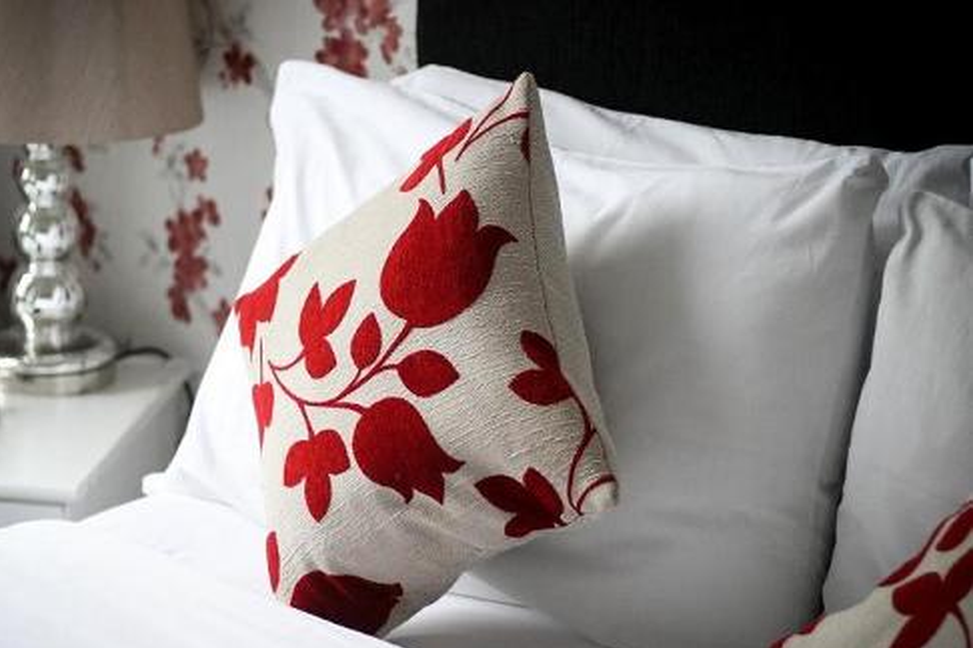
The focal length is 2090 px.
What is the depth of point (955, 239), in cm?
179.4
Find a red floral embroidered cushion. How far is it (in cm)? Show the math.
Position in the image: (425, 379)
Opposite edges: (349, 627), (525, 75)
Span in the image = sqrt((525 - 349)^2 + (627 - 75)^2) = 579 px
Physical span: about 49.7 cm
Distance = focal length * physical span / span in the image = 2090 * 49.7 / 579 = 179.4 cm
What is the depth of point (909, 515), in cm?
175.4
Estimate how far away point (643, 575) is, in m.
1.84
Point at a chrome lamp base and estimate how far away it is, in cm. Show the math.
Position in the image: (47, 295)
Opposite edges: (45, 145), (51, 395)
Span in the image = sqrt((51 - 45)^2 + (395 - 145)^2) = 250 px
Physical span: about 30.2 cm
Distance = focal length * physical span / span in the image = 2090 * 30.2 / 250 = 252.5 cm
